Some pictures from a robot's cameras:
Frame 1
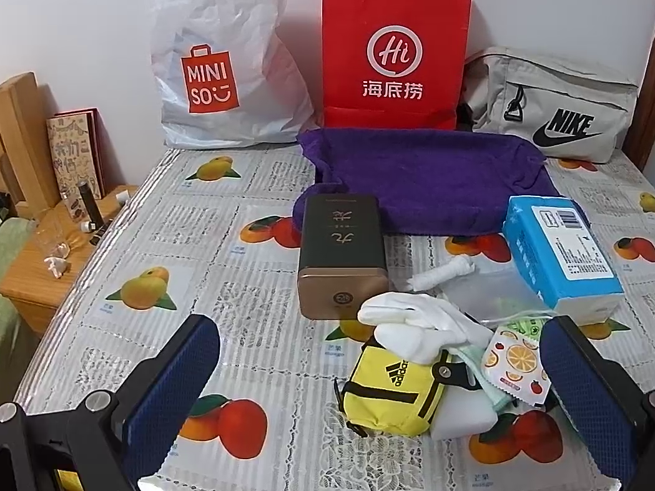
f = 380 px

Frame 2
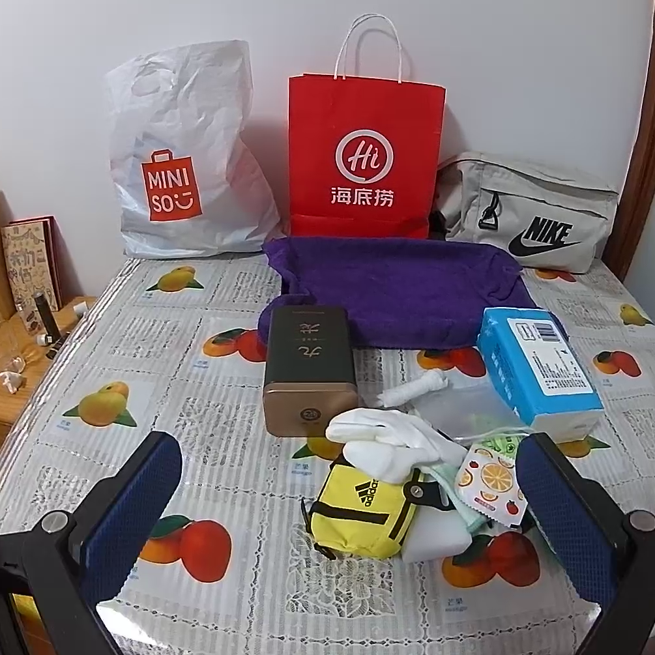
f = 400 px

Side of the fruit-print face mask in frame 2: right.
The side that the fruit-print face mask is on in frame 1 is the right.
